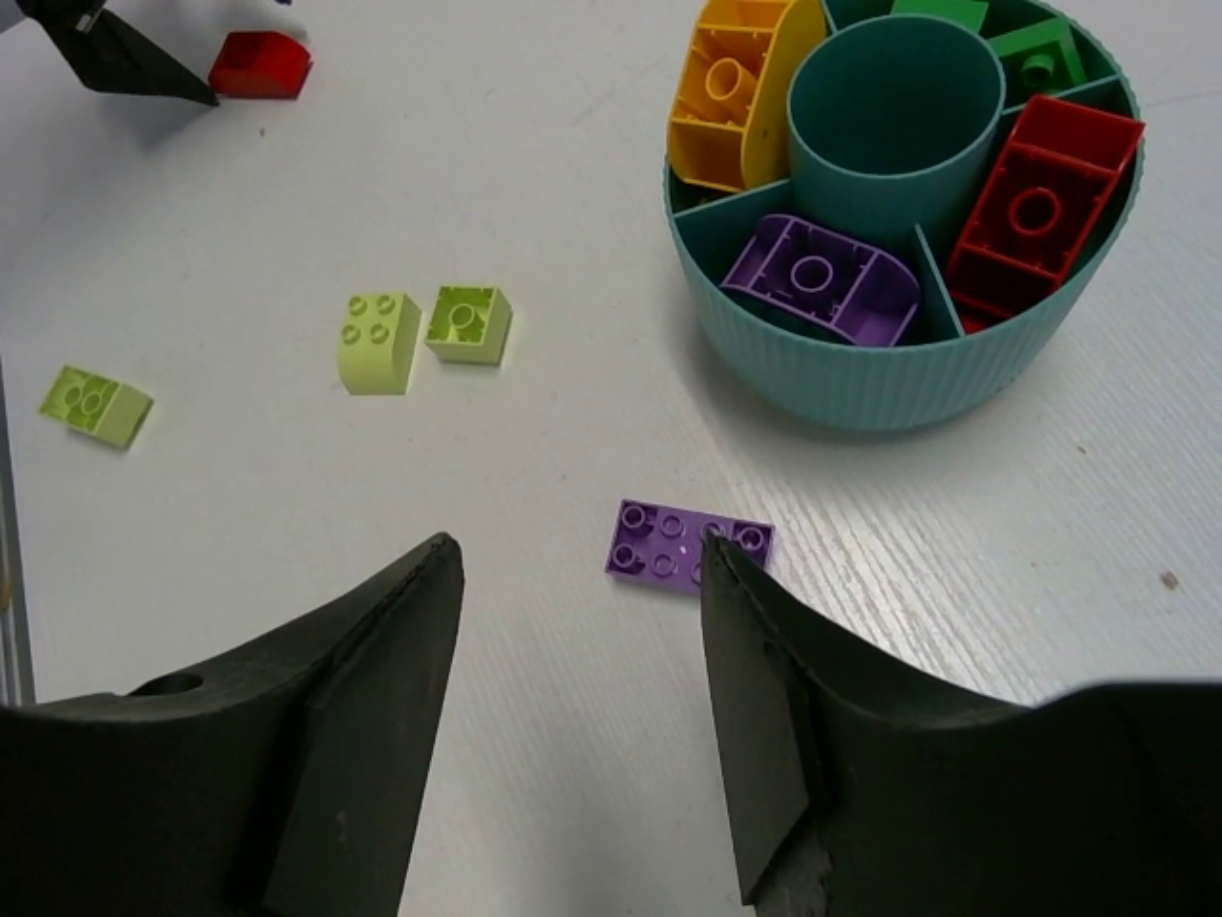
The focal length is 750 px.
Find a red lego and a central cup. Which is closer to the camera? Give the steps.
Red lego: pixel (260, 65), depth ~ 45.3 cm
Central cup: pixel (898, 100), depth ~ 25.0 cm
Comparison: 25.0 < 45.3
Closer: central cup
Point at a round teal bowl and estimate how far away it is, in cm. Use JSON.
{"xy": [913, 383], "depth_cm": 24.0}
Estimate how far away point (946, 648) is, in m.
0.280
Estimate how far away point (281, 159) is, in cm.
45.4
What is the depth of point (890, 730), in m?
0.051
